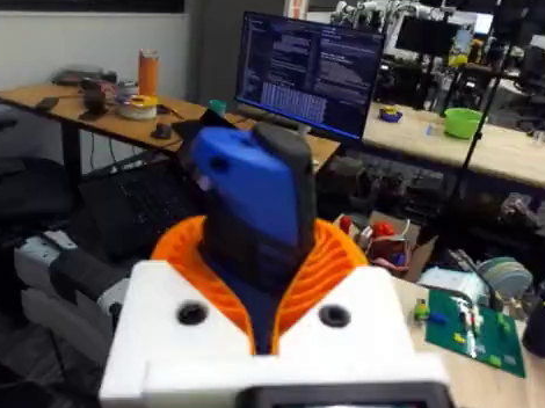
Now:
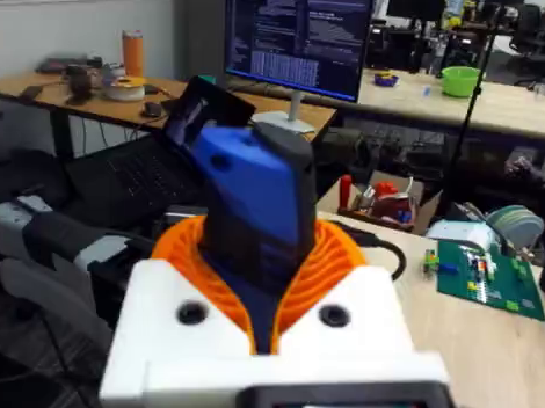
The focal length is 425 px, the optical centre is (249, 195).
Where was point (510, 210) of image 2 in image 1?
[501, 261]
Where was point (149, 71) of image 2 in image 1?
[161, 91]
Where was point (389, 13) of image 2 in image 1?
[398, 45]
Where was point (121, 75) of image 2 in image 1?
[134, 94]
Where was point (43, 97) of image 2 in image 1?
[58, 110]
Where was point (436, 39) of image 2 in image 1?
[442, 74]
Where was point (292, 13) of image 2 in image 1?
[305, 51]
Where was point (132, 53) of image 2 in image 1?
[148, 74]
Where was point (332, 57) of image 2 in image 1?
[340, 96]
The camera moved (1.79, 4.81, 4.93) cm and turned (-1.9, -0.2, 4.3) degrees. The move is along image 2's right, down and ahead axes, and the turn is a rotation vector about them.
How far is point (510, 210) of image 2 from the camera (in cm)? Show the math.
Same point in image 1: (501, 261)
Lens distortion: small
Corrected for the turn = (501, 261) rotated by (1.9, 0.2, -4.3) degrees = (506, 228)
Parallax in y = 228 - 210 = 18 px
Pixels from centre = 228 - 195 = 33 px
Depth = (focal length * move down - pixels from centre * move ahead) / parallax = (425 * 4.81 - 33 * 4.93) / 18 = (2044.25 - 162.69) / 18 = 1881.56 / 18 = 104.5 cm
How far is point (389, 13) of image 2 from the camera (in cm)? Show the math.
Same point in image 1: (398, 45)
Lens distortion: small
Corrected for the turn = (398, 45) rotated by (1.9, 0.2, -4.3) degrees = (389, 18)
Parallax in y = 18 - 13 = 5 px, too small to triangulate
Estimated depth: about 481.0 cm
